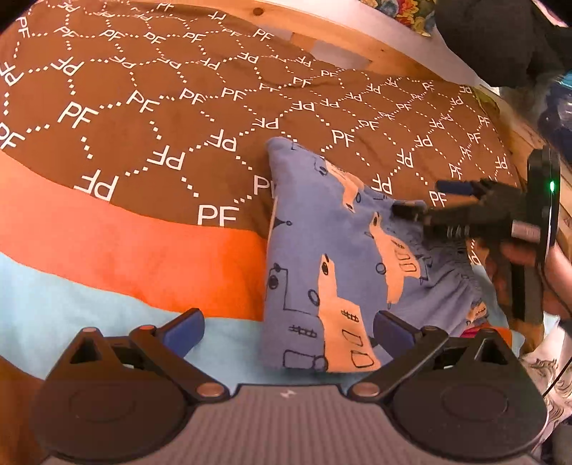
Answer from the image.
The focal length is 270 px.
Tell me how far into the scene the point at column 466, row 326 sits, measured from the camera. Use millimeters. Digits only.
179

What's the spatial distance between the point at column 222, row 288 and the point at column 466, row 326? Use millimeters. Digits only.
196

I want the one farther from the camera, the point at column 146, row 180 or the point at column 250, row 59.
point at column 250, row 59

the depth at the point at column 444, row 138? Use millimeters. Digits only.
376

